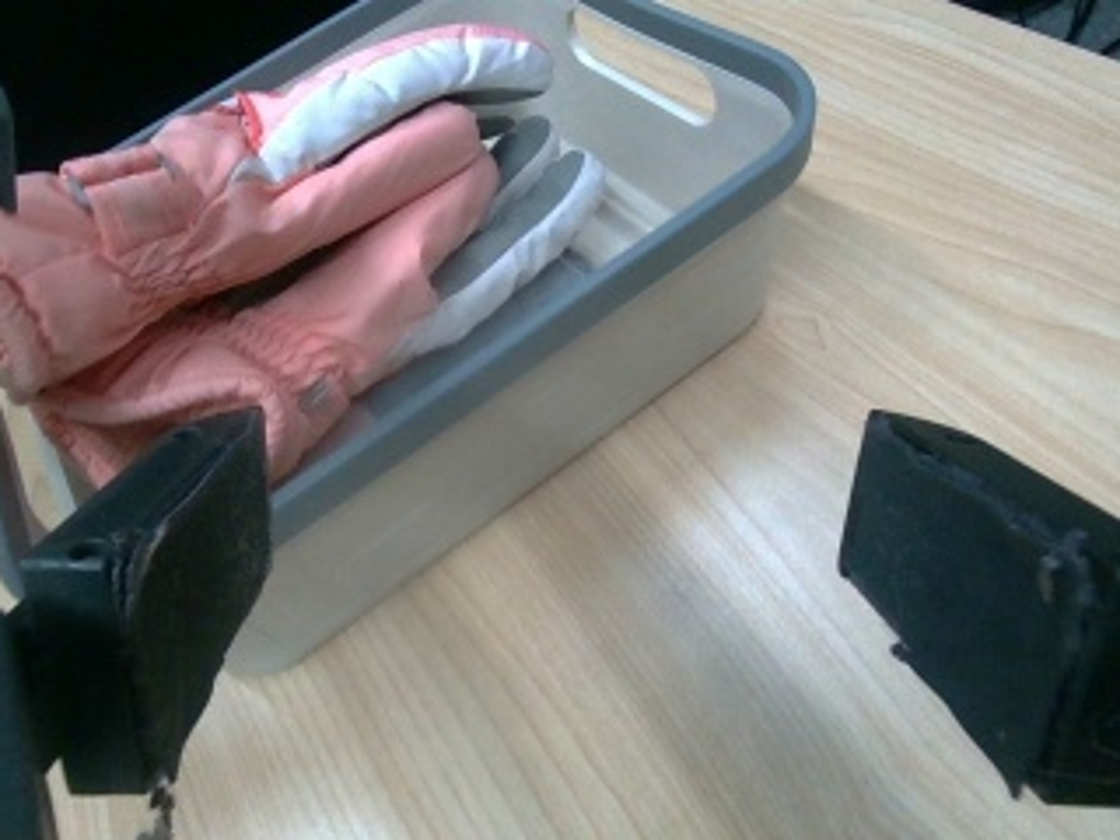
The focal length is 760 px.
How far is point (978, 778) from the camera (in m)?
0.194
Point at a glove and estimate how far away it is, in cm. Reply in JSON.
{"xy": [166, 218], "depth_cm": 20.9}
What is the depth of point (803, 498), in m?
0.246
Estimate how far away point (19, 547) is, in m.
0.200
